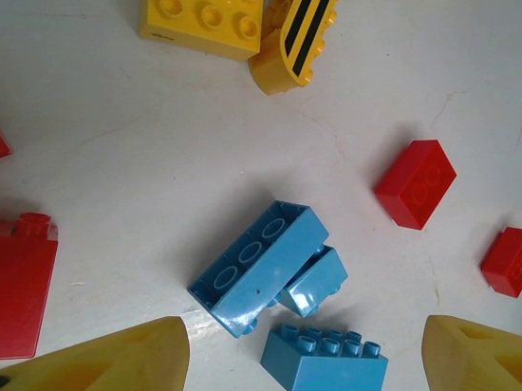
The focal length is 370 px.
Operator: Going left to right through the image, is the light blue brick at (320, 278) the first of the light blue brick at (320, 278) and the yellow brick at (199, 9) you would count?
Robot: No.
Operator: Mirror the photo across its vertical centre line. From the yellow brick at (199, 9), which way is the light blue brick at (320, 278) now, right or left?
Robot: Left.
